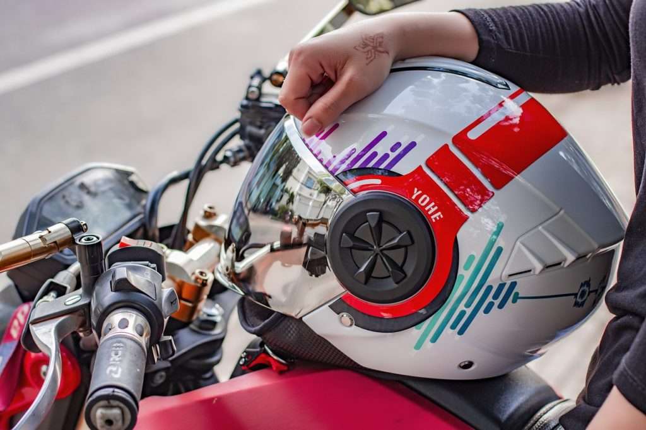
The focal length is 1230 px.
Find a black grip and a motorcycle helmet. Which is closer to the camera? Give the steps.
Black grip: pixel (116, 383), depth ~ 80.6 cm
Motorcycle helmet: pixel (423, 231), depth ~ 95.0 cm
Depths: 80.6 < 95.0
Closer: black grip
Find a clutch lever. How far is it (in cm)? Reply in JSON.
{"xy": [52, 376], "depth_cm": 85.4}
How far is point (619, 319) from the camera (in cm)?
94.6
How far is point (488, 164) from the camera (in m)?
0.963
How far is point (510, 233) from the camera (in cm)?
95.9
